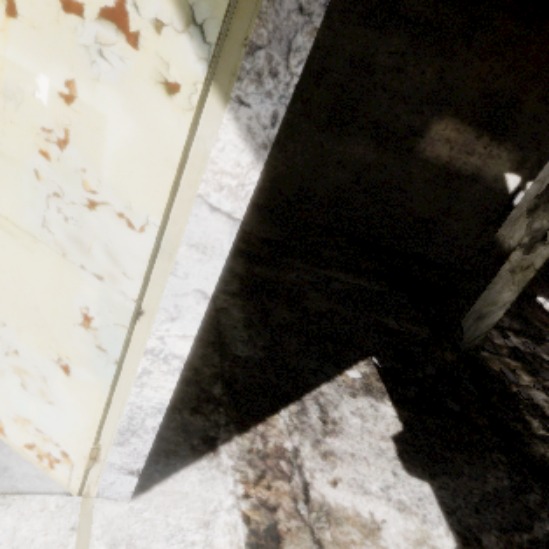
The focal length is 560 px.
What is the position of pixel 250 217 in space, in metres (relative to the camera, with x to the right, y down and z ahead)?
(-0.39, -0.79, 8.71)

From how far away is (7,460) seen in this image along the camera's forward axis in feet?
12.5

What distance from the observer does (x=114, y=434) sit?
10.2 feet

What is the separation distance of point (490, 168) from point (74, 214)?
838cm

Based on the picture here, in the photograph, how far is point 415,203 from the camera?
982 centimetres

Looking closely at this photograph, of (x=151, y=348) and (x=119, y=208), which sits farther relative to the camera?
(x=151, y=348)

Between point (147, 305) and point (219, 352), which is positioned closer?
point (147, 305)

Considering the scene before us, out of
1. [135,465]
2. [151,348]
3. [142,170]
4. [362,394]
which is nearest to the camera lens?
[142,170]

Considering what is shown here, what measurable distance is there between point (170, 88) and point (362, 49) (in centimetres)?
679

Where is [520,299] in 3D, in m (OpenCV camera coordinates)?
(4.35, 0.54, 10.53)

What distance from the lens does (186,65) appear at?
2.27 metres

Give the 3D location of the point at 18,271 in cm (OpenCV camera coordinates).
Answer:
(-137, -1, 294)

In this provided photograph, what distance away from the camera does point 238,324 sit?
5.96 m

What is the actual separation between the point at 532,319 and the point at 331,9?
19.0ft

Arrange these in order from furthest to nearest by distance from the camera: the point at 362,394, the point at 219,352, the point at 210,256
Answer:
the point at 362,394 > the point at 219,352 > the point at 210,256

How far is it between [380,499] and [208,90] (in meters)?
3.55

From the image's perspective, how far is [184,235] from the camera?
2.59 m

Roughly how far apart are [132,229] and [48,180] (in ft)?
1.65

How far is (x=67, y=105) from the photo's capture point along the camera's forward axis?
100.0 inches

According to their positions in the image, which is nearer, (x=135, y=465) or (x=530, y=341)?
(x=135, y=465)

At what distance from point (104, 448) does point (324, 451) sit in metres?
2.20

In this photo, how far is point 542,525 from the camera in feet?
16.7

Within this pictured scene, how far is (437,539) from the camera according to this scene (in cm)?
435
